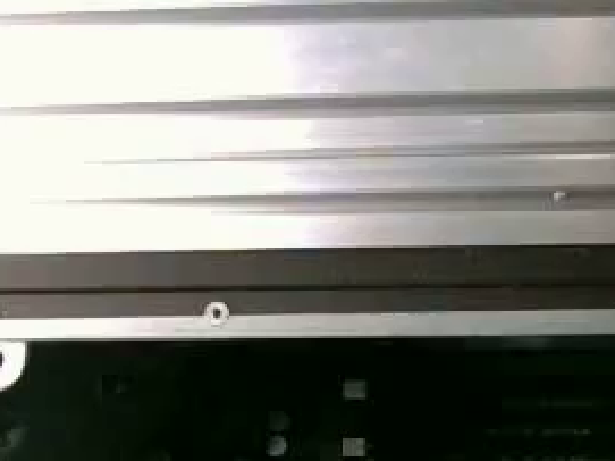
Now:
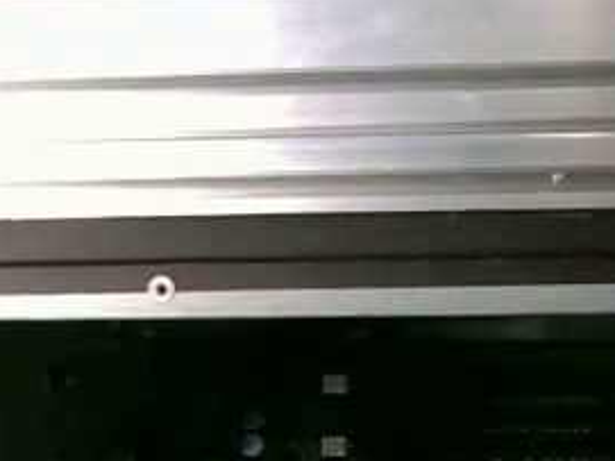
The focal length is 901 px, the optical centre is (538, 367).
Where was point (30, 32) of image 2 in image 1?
[67, 60]
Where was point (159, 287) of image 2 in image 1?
[215, 311]
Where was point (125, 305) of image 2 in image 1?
[185, 327]
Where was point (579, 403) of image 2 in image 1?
[579, 406]
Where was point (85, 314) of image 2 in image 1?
[151, 335]
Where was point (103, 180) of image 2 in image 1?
[135, 198]
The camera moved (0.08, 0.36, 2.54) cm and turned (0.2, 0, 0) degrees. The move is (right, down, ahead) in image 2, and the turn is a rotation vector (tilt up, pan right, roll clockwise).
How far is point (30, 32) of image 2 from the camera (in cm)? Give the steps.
In image 1: (67, 60)
Lens distortion: too large to triangulate
Depth by eye: about 34.5 cm
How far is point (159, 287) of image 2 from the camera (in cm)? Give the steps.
In image 1: (215, 311)
Lens distortion: small
Corrected for the turn = (215, 311) rotated by (-0.2, 0, 0) degrees = (215, 314)
Disparity in x = 215 - 159 = 56 px
Pixels from centre = 215 - 538 = -323 px
Depth = (focal length * move right - pixels from centre * move ahead) / disparity = (901 * 0.08 - (-323) * 2.54) / 56 = (72.08 - (-820.42)) / 56 = 892.5 / 56 = 15.9 cm
